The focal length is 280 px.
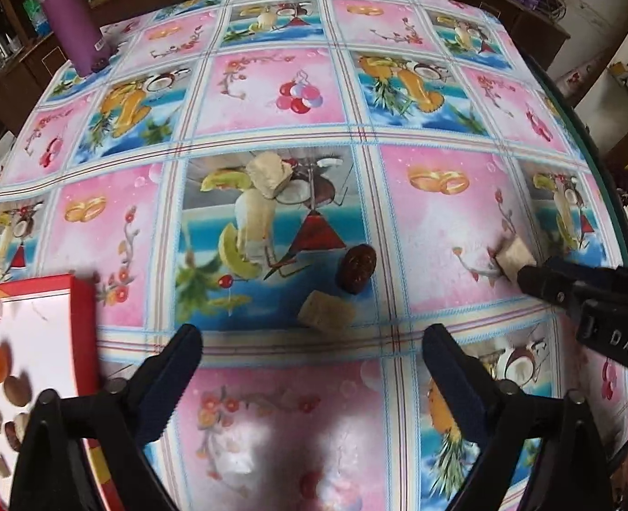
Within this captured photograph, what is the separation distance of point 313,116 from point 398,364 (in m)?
0.189

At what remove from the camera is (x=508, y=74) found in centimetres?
26.4

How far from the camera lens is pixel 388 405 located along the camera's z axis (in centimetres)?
14.3

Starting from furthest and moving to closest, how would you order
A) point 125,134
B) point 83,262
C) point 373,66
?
point 373,66
point 125,134
point 83,262

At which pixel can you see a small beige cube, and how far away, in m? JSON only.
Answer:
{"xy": [513, 258], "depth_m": 0.155}

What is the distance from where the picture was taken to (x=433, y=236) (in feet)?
0.584

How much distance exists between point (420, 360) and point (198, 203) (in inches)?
6.91

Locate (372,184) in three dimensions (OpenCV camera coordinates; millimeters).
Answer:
(40, -49, 188)

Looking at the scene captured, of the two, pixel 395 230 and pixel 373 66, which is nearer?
pixel 395 230

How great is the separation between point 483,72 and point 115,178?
0.425 meters

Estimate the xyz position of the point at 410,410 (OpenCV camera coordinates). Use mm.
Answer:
(57, 92, 142)

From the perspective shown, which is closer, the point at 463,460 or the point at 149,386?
the point at 149,386

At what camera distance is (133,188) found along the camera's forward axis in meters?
0.182

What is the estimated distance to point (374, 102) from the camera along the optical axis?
216 millimetres

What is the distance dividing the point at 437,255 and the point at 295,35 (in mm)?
285

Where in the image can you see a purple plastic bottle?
(70, 15)

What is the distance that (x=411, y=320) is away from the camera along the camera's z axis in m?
0.160

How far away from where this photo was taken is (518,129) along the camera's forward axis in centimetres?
22.4

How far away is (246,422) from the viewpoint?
137 mm

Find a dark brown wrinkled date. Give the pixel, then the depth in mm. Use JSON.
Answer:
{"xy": [357, 268], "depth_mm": 155}
